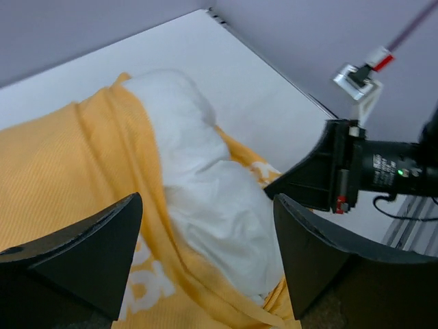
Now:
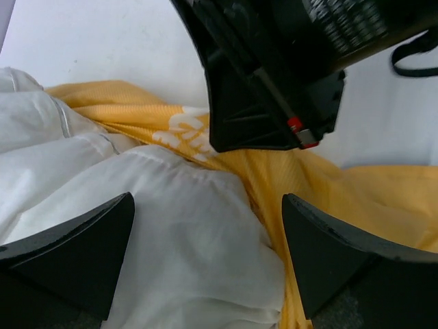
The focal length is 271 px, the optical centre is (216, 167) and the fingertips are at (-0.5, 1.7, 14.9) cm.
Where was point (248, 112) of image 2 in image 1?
[314, 185]
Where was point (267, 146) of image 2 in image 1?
[309, 205]
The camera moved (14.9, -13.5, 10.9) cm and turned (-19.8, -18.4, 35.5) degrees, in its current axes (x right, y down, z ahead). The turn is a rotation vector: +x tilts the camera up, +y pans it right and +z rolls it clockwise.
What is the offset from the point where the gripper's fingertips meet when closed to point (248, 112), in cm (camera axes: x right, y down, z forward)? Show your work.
Same point in image 1: (314, 185)
Lens distortion: small
With the camera's turn undone = (314, 185) rotated by (19.8, 18.4, -35.5) degrees = (395, -23)
Shift in x = 395 - 248 = 147 px
Pixels from centre = 395 - 216 = 179 px
Depth = (focal length * move right - pixels from centre * move ahead) / shift = (271 * 14.9 - 179 * 10.9) / 147 = (4037.9 - 1951.1) / 147 = 2086.8 / 147 = 14.2 cm
Right of the camera = (x - centre x) * depth / focal length = (248 - 216) * 14.2 / 271 = 1.7 cm
Down from the camera = (y - centre y) * depth / focal length = (112 - 167) * 14.2 / 271 = -2.9 cm
Offset = (right, down, depth) - fingertips = (1.7, -2.9, 14.2) - (-0.5, 1.7, 14.9) = (2.2, -4.6, -0.7) cm
Between the fingers? no
